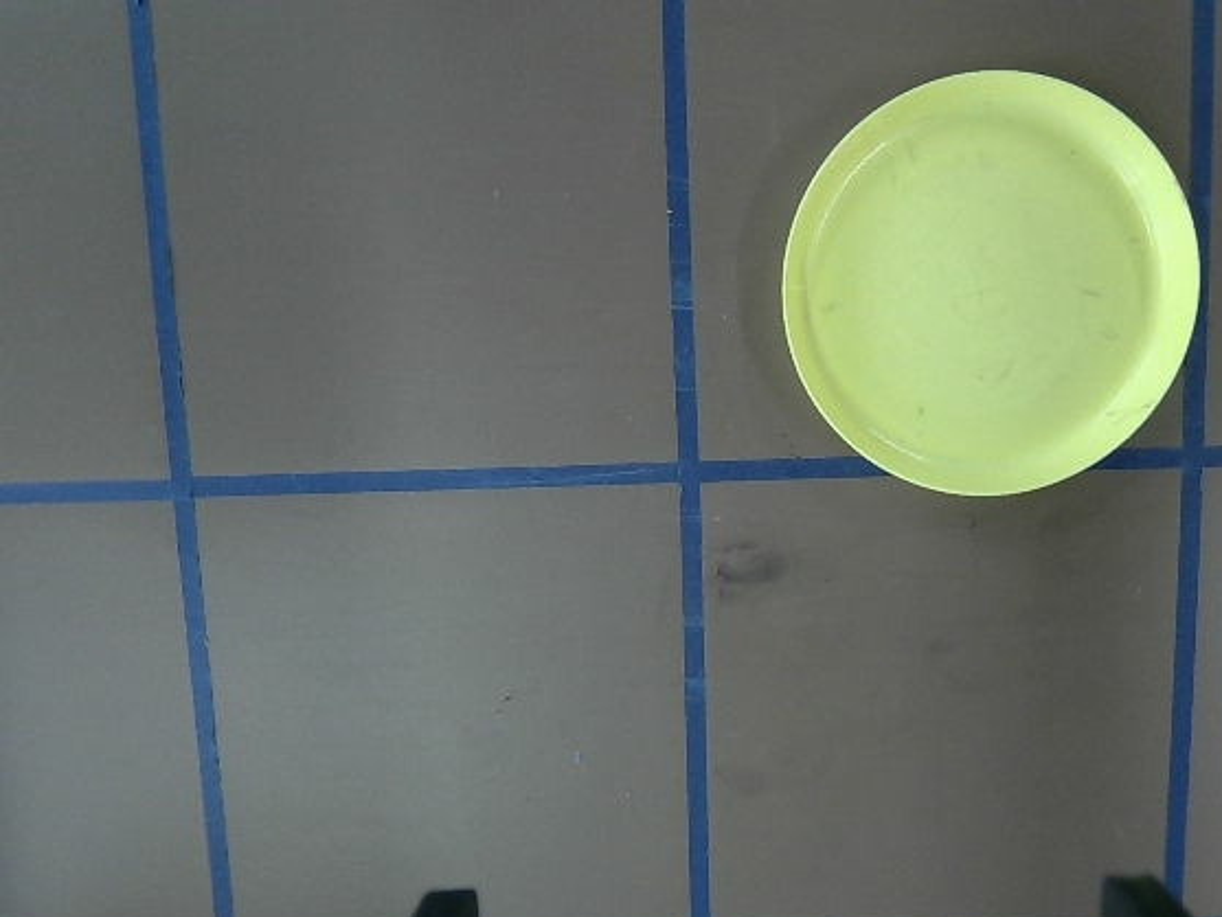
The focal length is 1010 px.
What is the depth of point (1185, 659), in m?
0.494
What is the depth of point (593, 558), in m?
0.491
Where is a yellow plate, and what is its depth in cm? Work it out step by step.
Location: (992, 253)
Edges: (801, 377), (1180, 188)
Span in pixels = sqrt((1180 - 801)**2 + (377 - 188)**2) = 424 px
True span ~ 18.5 cm
Distance = focal length * true span / span in pixels = 1010 * 18.5 / 424 = 44.1 cm
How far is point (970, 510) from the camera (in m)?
0.485
